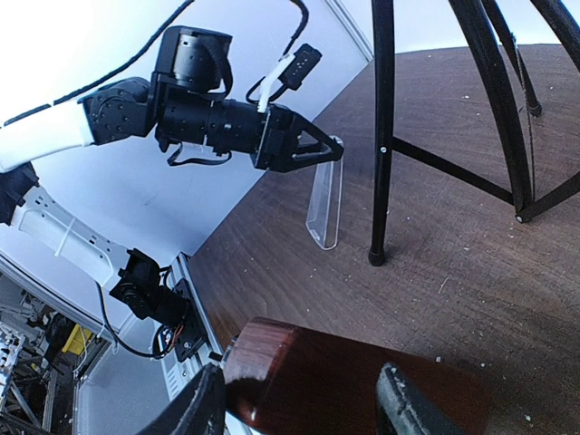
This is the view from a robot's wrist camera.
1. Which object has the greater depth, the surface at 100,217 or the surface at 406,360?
surface at 100,217
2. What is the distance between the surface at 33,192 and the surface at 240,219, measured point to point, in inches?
15.3
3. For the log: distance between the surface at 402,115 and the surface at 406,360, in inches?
17.8
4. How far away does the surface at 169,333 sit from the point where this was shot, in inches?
19.9
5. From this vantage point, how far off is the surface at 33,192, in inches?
13.2
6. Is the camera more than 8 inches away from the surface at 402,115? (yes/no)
Yes.
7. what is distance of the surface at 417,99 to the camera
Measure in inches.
19.0
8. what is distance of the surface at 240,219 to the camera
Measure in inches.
24.0
